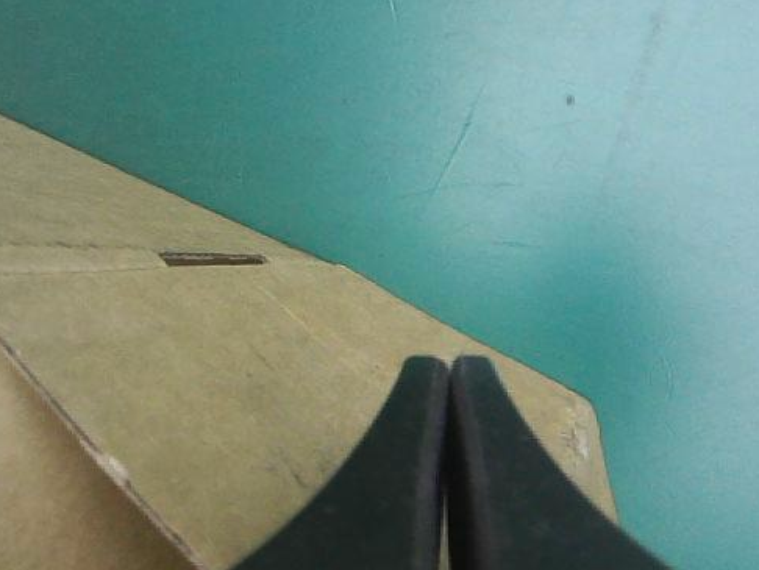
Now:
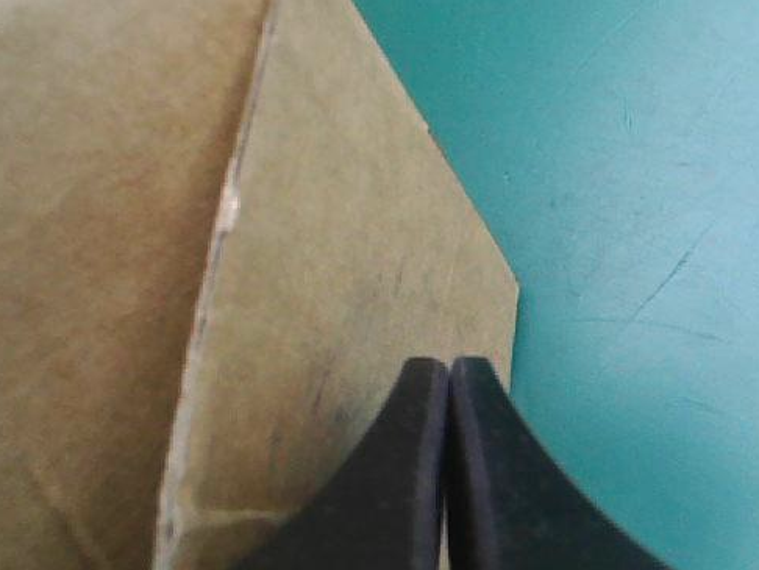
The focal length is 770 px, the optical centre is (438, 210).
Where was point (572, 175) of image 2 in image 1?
[355, 69]
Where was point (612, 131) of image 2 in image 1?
[381, 18]
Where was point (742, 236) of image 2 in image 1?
[513, 88]
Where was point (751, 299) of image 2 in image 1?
[532, 141]
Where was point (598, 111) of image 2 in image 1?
[363, 2]
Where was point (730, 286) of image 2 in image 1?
[512, 135]
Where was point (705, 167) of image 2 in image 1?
[468, 32]
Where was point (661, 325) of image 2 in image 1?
[462, 186]
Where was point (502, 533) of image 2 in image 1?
on the gripper
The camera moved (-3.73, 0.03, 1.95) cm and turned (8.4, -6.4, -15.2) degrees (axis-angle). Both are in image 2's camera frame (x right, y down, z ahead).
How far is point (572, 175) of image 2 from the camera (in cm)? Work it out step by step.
Match in image 1: (355, 69)
Lens distortion: small
Corrected for the turn = (355, 69) rotated by (-8.4, 6.4, 15.2) degrees = (465, 177)
Shift in x = 465 - 572 = -107 px
Pixels from centre = 465 - 438 = 27 px
Depth = (focal length * move right - pixels from centre * move ahead) / shift = (770 * (-3.73) - 27 * 1.95) / (-107) = (-2872.1 - 52.65) / (-107) = -2924.75 / (-107) = 27.3 cm
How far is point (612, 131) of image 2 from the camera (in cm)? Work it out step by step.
Match in image 1: (381, 18)
Lens distortion: small
Corrected for the turn = (381, 18) rotated by (-8.4, 6.4, 15.2) degrees = (503, 136)
Shift in x = 503 - 612 = -109 px
Pixels from centre = 503 - 438 = 65 px
Depth = (focal length * move right - pixels from centre * move ahead) / shift = (770 * (-3.73) - 65 * 1.95) / (-109) = (-2872.1 - 126.75) / (-109) = -2998.85 / (-109) = 27.5 cm
